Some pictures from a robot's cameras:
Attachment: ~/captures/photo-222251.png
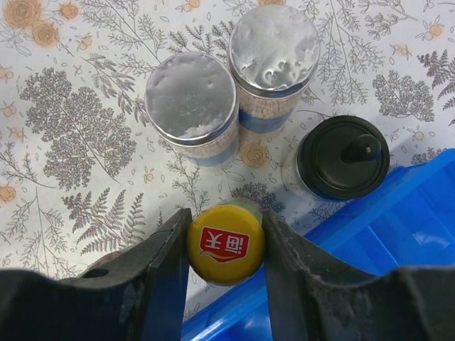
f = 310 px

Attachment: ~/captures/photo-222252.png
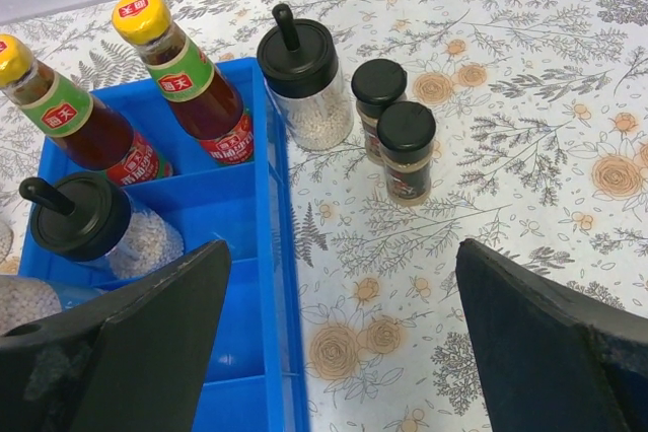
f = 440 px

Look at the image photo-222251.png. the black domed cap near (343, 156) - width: 6.4 cm
